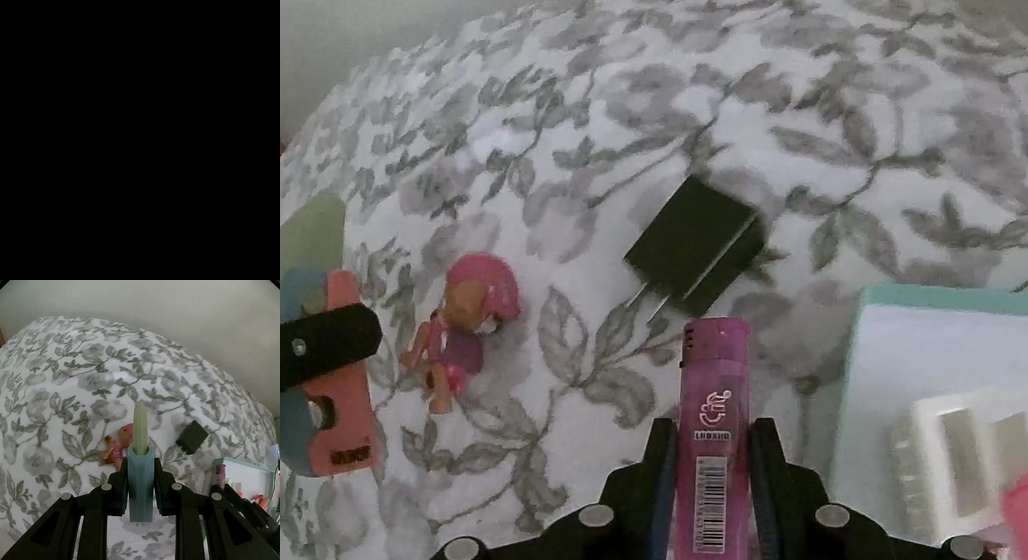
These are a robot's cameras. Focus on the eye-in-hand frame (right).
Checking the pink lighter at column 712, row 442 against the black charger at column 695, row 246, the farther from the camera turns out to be the black charger.
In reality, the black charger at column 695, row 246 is 4.4 cm wide.
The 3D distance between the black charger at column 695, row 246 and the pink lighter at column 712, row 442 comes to 8.9 cm.
